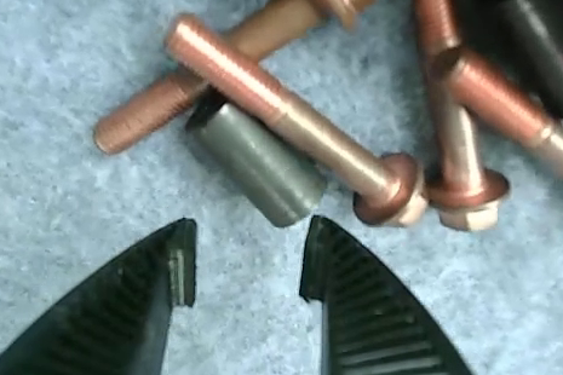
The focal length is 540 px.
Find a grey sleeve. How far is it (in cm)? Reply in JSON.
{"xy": [258, 162], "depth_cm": 12.3}
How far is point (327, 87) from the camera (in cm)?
13.3
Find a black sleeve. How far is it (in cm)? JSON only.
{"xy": [553, 45], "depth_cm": 11.3}
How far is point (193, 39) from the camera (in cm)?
10.7
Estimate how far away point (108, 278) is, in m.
0.102
